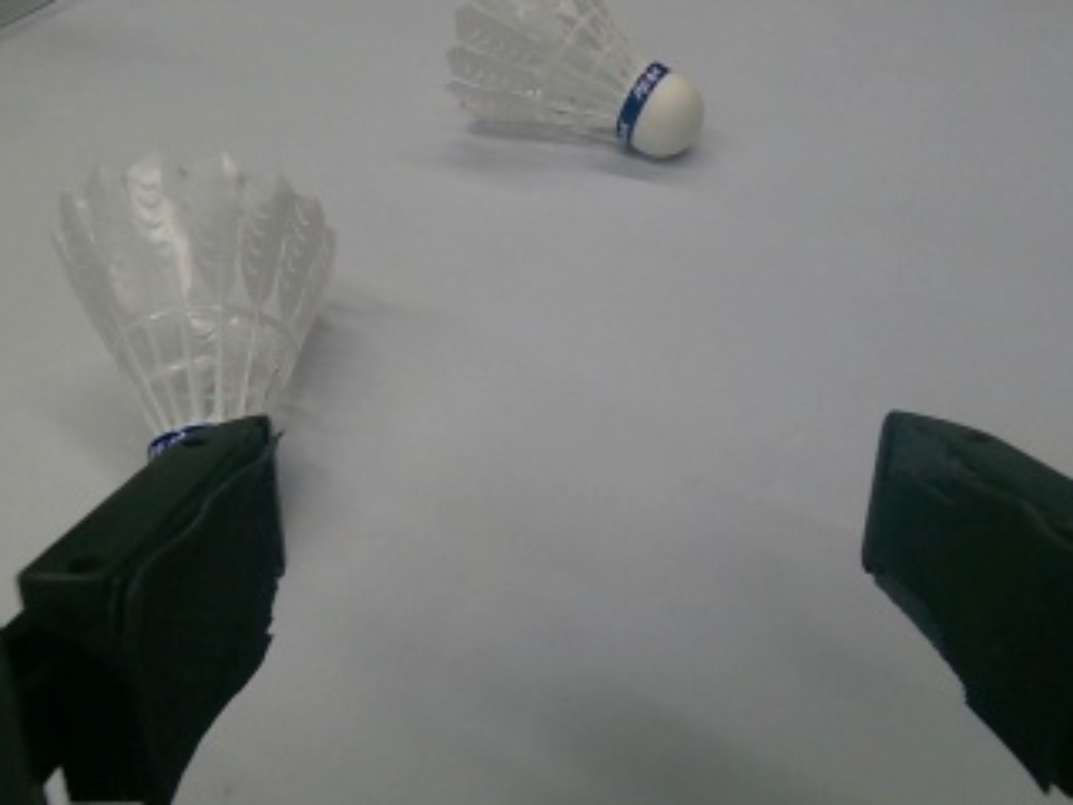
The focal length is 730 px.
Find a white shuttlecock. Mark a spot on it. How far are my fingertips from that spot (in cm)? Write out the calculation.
Where the fingertips would meet: at (569, 444), depth ~ 11.2 cm
White shuttlecock: at (551, 68), depth ~ 23.0 cm
Forward = object depth - fingertip depth = 23.0 - 11.2 = 11.8 cm
Right of the fingertips ~ 0.4 cm
Down from the fingertips ~ -11.2 cm
Total distance = sqrt(forward**2 + right**2 + down**2) = sqrt(11.8**2 + 0.4**2 + (-11.2)**2) = 16.3 cm
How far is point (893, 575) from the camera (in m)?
0.091
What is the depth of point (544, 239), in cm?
22.0
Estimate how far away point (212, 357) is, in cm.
15.3
